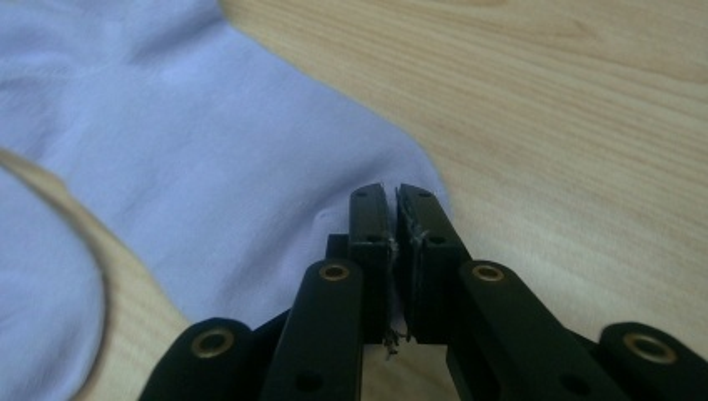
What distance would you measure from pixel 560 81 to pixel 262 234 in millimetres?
120

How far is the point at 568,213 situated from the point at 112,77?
16.8 centimetres

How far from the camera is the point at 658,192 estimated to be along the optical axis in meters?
0.12

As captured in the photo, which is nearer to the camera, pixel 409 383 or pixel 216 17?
pixel 409 383

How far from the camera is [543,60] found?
13.6 centimetres

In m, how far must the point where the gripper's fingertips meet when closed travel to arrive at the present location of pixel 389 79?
0.06

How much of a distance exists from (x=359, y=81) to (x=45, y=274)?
12.0cm

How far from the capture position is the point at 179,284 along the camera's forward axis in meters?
0.11

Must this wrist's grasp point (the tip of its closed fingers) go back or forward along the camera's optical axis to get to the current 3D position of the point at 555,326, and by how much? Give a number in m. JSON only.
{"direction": "back", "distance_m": 0.057}

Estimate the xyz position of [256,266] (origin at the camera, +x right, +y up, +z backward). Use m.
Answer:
(-0.025, -0.017, -0.094)

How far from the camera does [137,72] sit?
0.441ft

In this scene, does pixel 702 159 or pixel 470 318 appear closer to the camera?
pixel 470 318

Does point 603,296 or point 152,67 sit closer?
point 603,296

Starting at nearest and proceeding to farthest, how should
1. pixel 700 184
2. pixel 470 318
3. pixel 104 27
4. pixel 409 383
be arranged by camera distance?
pixel 470 318, pixel 409 383, pixel 700 184, pixel 104 27

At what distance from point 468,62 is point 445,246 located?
0.299 ft

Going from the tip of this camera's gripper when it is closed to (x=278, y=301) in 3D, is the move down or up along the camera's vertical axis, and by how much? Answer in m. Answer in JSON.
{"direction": "down", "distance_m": 0.018}

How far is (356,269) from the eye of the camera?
0.07 meters

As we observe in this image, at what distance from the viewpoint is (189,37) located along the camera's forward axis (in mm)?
140

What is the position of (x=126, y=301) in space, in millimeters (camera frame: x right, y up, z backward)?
(-68, -30, -108)

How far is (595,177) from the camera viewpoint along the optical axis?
0.12 metres

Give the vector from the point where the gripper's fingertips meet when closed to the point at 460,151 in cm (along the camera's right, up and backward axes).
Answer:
(2.8, 2.5, -1.1)

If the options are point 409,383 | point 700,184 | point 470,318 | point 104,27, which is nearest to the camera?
point 470,318

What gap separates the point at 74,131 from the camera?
128mm

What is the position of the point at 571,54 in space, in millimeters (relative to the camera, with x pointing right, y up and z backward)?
(84, 56, -137)

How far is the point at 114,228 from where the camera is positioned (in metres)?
0.12

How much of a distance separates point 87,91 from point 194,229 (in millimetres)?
72

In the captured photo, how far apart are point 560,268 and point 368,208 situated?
0.07 metres
